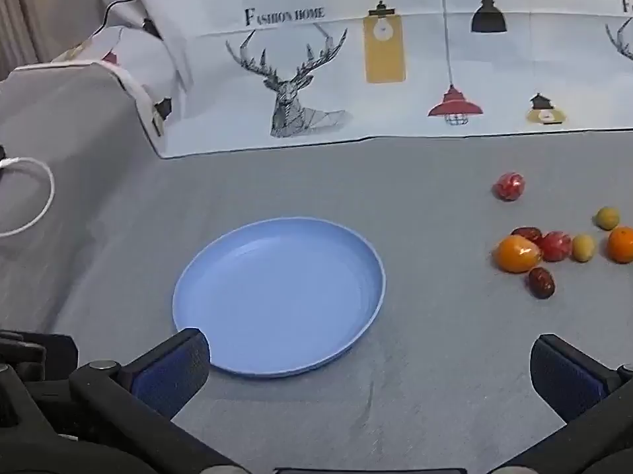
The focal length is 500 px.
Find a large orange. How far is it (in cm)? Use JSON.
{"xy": [623, 243], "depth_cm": 45.7}
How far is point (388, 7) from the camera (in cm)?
72.2
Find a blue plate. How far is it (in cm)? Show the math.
Location: (281, 294)
Edges: (176, 324), (383, 269)
Size in the image = √((383 − 176)² + (324 − 269)²) = 214 px
Real size ≈ 19.9 cm
Distance = focal length × real size / size in the image = 500 × 19.9 / 214 = 46.5 cm
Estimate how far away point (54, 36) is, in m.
0.78
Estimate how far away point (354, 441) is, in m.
0.34
